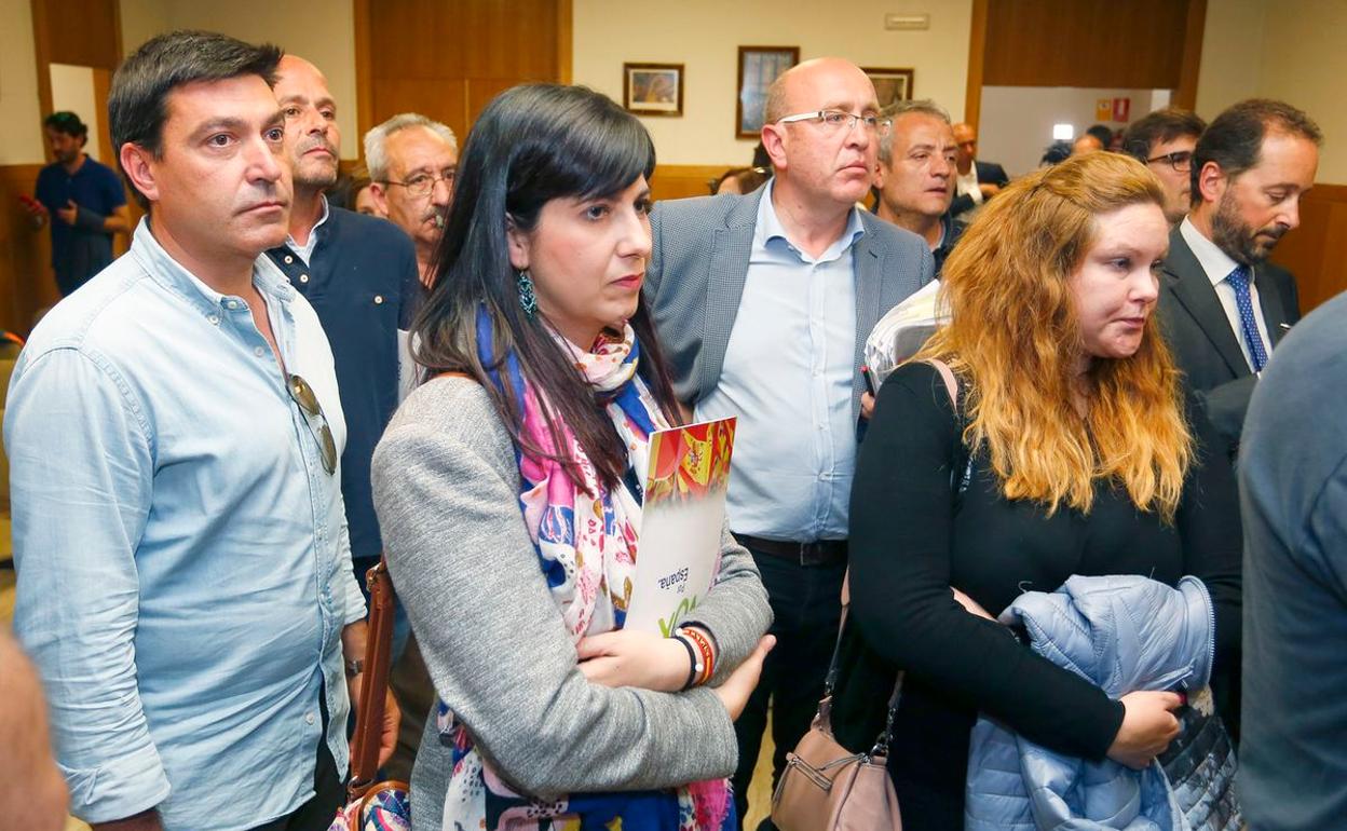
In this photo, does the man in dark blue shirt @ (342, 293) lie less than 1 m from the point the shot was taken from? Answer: No
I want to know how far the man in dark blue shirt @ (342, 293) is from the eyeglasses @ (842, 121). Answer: 0.81 m
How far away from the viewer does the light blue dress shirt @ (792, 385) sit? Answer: 2.32 m
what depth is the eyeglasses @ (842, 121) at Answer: 2.45 m
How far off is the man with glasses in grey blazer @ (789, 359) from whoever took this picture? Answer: 2.33 m
